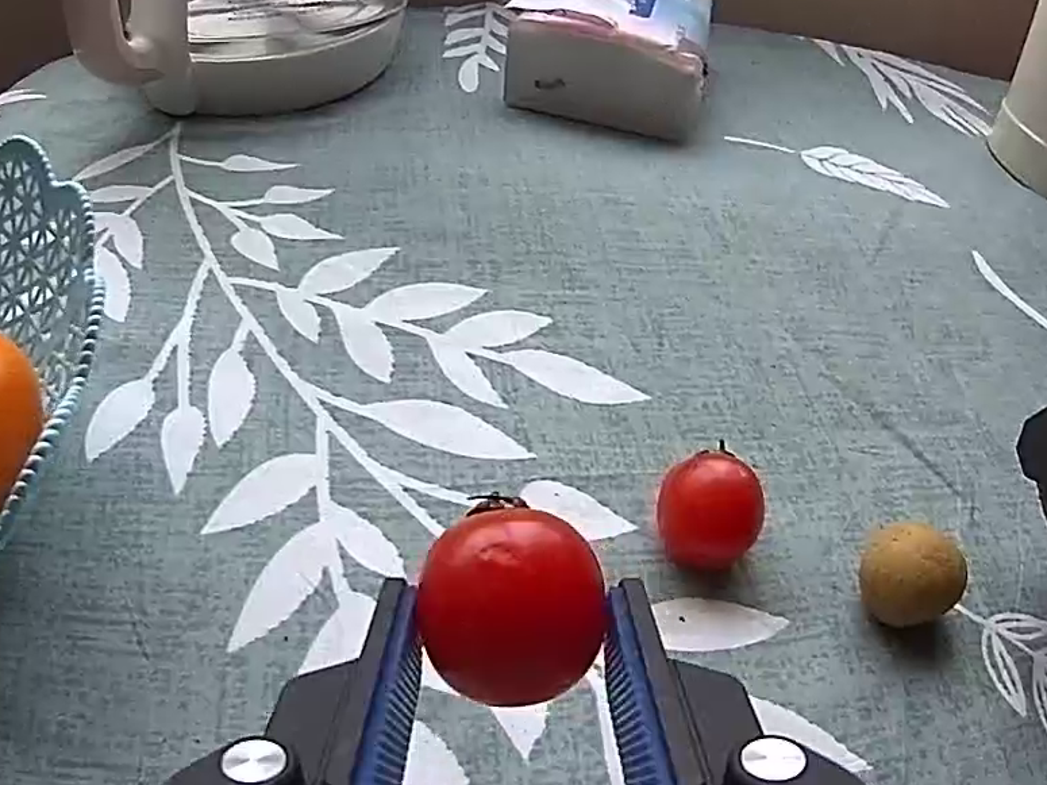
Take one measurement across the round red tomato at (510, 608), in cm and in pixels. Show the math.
Real span ≈ 2.9 cm
Edges: (474, 700), (549, 513)
Span in pixels = √((549 − 474)² + (700 − 513)²) = 201 px
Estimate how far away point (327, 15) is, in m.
0.37
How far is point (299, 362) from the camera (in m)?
0.24
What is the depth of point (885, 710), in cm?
17.3
